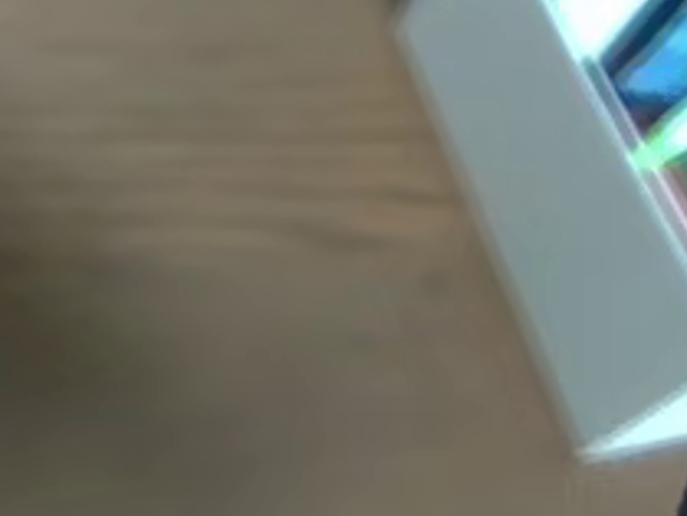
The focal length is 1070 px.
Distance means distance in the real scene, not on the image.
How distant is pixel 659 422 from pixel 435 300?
0.083 m

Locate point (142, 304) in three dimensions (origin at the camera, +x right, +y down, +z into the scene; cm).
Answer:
(-6.9, 1.6, 36.2)

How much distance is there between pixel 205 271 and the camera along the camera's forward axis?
1.233 ft

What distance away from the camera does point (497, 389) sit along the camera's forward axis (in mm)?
390

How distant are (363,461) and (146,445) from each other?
0.071m

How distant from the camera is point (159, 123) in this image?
1.311 ft

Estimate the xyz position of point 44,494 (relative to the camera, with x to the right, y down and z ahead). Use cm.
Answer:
(-9.1, 7.2, 32.3)

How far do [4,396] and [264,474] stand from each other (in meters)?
0.086

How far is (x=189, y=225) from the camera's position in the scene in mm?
383

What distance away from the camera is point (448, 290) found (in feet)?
1.322

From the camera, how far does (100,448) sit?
335 millimetres

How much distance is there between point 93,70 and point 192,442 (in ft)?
0.491

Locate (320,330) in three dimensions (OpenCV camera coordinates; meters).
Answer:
(-0.010, 0.024, 0.379)

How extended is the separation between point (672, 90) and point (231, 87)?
17.5 centimetres

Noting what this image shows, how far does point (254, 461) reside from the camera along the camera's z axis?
350mm

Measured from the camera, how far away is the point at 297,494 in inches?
13.73

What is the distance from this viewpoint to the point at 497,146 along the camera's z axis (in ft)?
1.301
